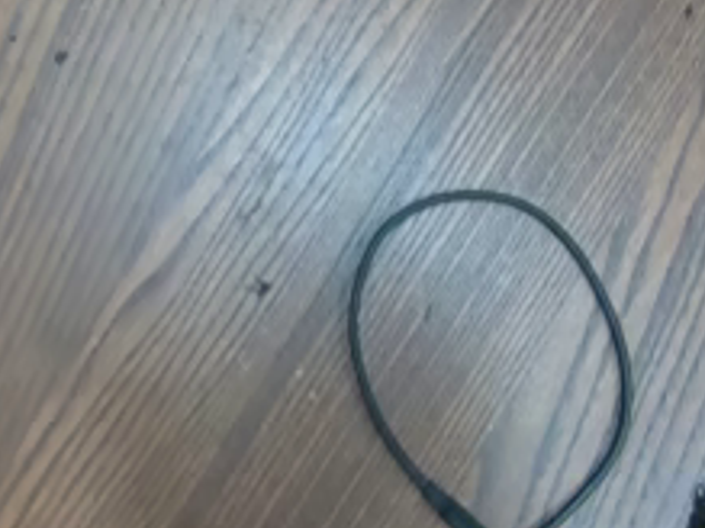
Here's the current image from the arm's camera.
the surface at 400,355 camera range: 44.8 cm.
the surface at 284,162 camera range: 44.9 cm.
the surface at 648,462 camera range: 44.9 cm.
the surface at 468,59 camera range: 45.1 cm.
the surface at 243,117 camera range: 44.9 cm.
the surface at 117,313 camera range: 44.6 cm.
